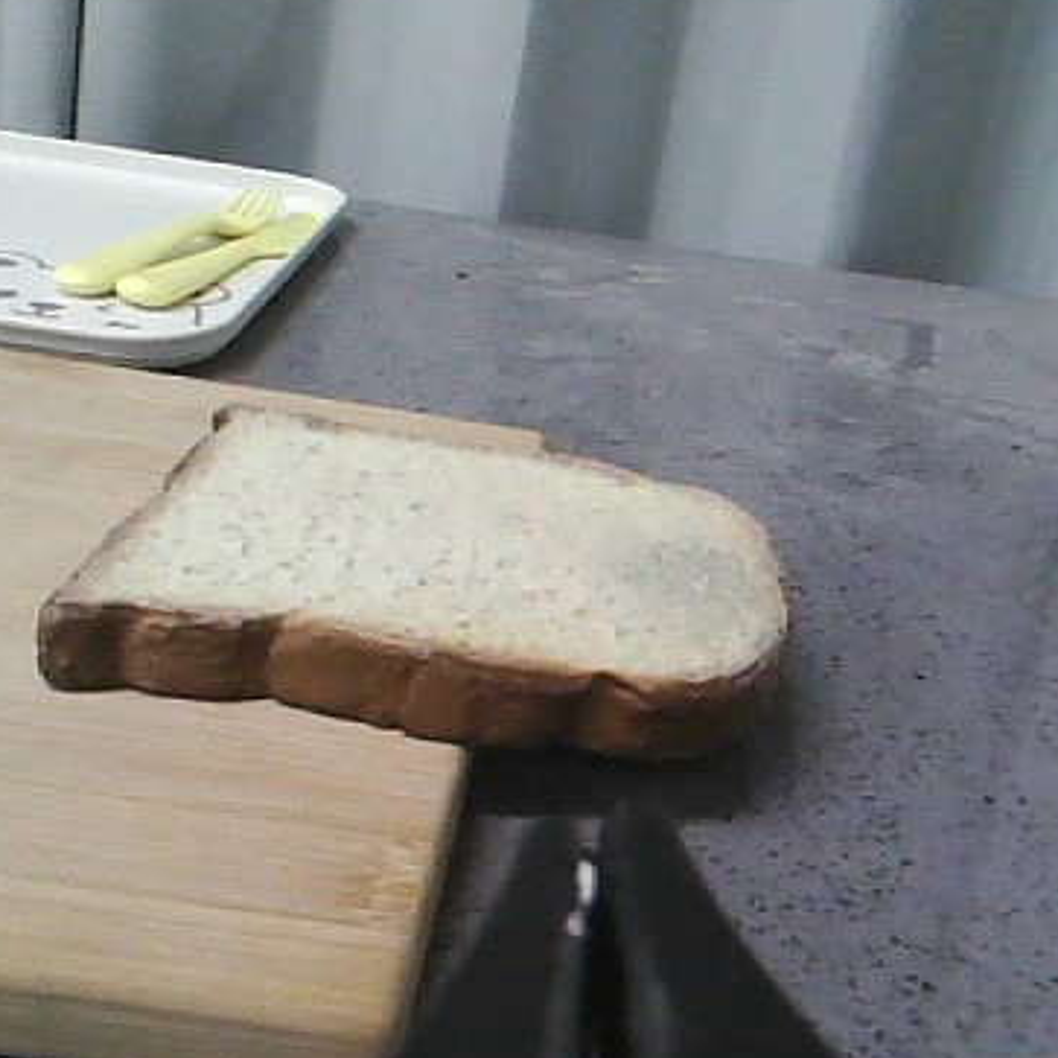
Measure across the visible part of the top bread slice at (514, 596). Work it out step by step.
Real size ≈ 13.6 cm
Edges: (106, 539), (781, 634)
Size in the image = √((781 - 106)² + (634 - 539)²) = 682 px
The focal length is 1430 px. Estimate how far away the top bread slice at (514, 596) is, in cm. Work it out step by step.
Depth = focal length × real size / size in the image = 1430 × 13.6 / 682 = 28.5 cm
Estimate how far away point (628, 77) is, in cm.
74.6
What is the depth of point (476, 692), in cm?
26.3
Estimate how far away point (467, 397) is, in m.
0.487
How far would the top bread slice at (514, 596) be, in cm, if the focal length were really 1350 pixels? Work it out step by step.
Depth = focal length × real size / size in the image = 1350 × 13.6 / 682 = 26.9 cm
